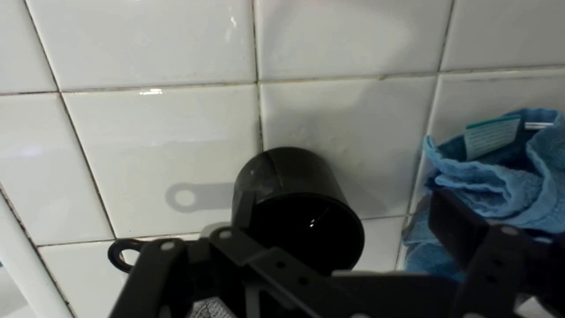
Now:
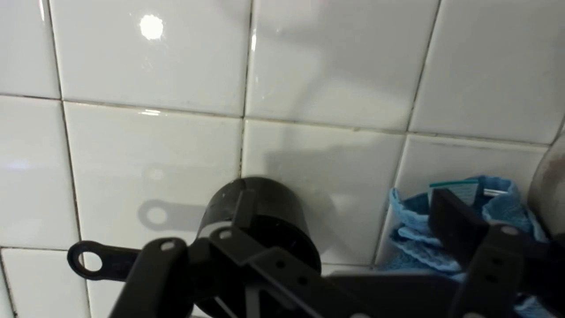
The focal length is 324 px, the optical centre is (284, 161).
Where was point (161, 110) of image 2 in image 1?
[167, 87]
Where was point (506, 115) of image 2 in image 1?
[551, 37]
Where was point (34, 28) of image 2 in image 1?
[9, 15]
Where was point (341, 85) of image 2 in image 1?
[362, 30]
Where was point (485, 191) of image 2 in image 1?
[527, 124]
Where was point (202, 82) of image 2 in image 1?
[207, 49]
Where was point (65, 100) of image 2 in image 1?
[63, 92]
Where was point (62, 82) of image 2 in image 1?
[56, 74]
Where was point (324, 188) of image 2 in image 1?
[352, 145]
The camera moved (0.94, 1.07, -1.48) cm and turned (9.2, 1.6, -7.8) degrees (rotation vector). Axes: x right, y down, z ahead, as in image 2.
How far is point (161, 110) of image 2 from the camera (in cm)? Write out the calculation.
Same point in image 1: (167, 87)
Lens distortion: small
With the camera's turn undone = (167, 87) rotated by (-9.2, -1.6, 7.8) degrees = (167, 124)
Parallax in y = 124 − 110 = 14 px
Pixels from centre = 124 − 161 = -37 px
Depth = (focal length × move down − pixels from centre × move ahead) ÷ parallax = (324 × 1.07 − (-37) × (-1.48)) ÷ 14 = (346.68 − 54.76) ÷ 14 = 291.92 ÷ 14 = 20.9 cm
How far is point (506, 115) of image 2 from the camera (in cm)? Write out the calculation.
Same point in image 1: (551, 37)
Lens distortion: small
With the camera's turn undone = (551, 37) rotated by (-9.2, -1.6, 7.8) degrees = (537, 129)
Parallax in x = 537 − 506 = 31 px
Pixels from centre = 537 − 284 = 253 px
Depth = (focal length × move right − pixels from centre × move ahead) ÷ parallax = (324 × 0.94 − 253 × (-1.48)) ÷ 31 = (304.56 − (-374.44)) ÷ 31 = 679 ÷ 31 = 21.9 cm
